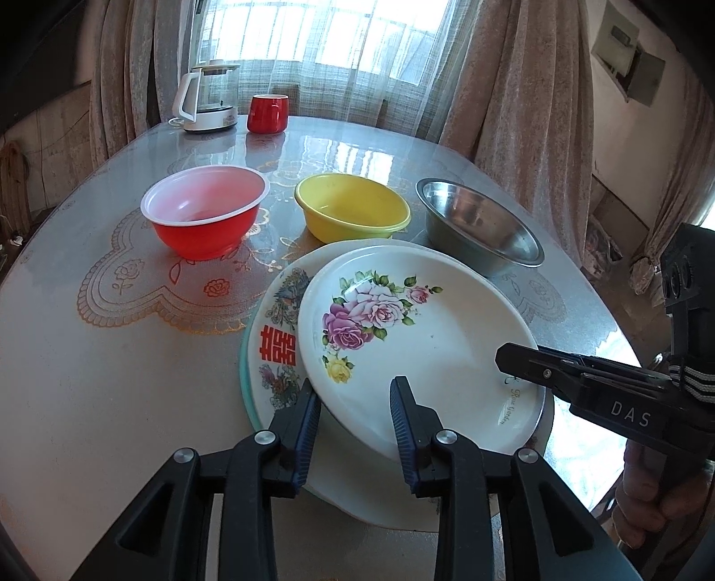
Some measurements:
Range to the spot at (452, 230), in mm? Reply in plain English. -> I'd say 239 mm.
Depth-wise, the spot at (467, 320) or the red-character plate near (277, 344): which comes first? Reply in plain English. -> Looks like the red-character plate near (277, 344).
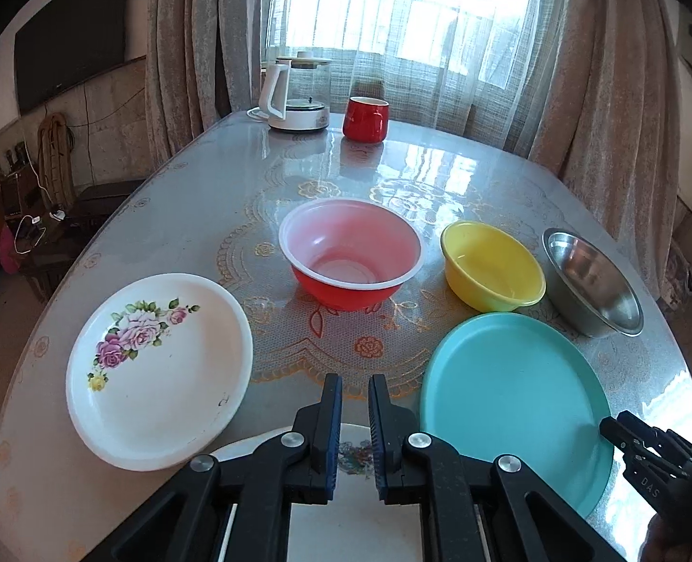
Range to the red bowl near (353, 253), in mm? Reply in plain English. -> I'd say 275 mm.
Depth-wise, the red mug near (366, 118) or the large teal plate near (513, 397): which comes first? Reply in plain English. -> Looks like the large teal plate.
